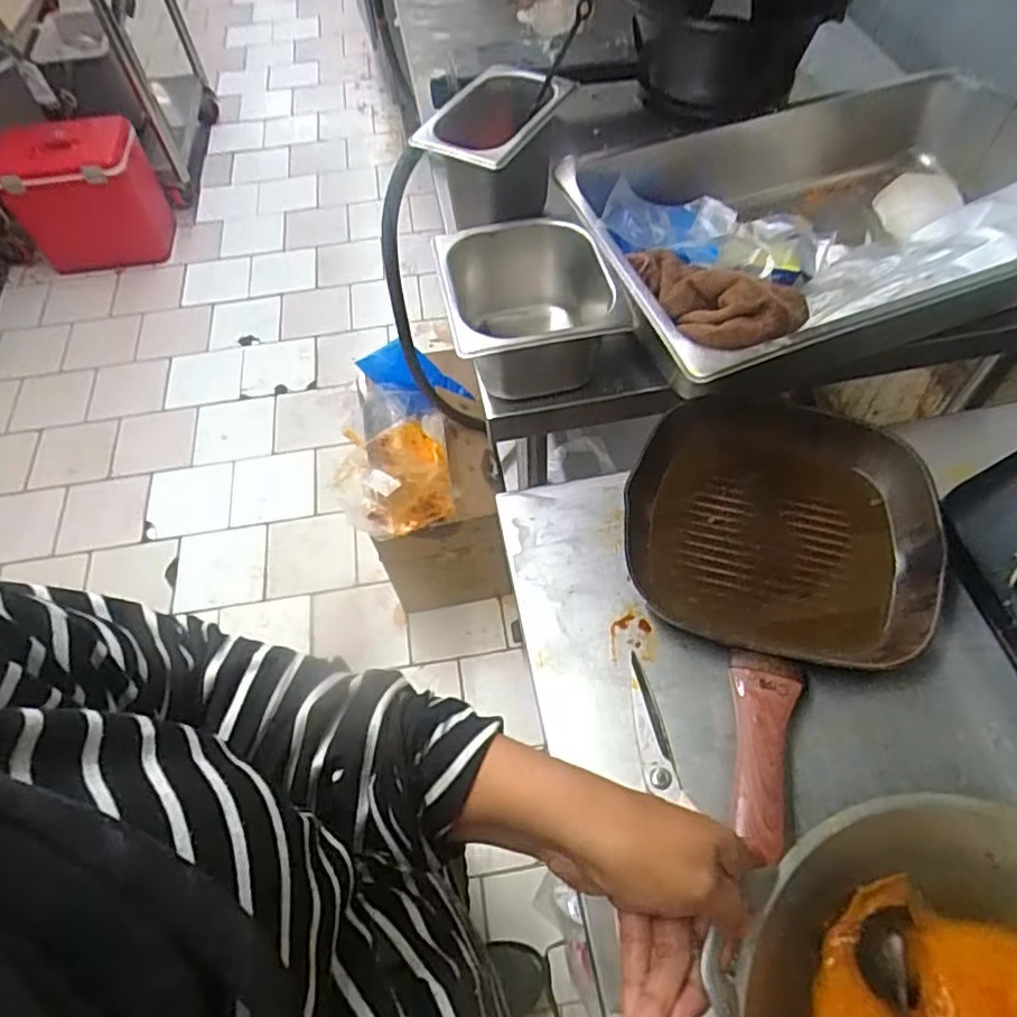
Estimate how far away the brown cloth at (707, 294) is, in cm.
62.5
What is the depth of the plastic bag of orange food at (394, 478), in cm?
127.0
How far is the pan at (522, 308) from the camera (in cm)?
68.4
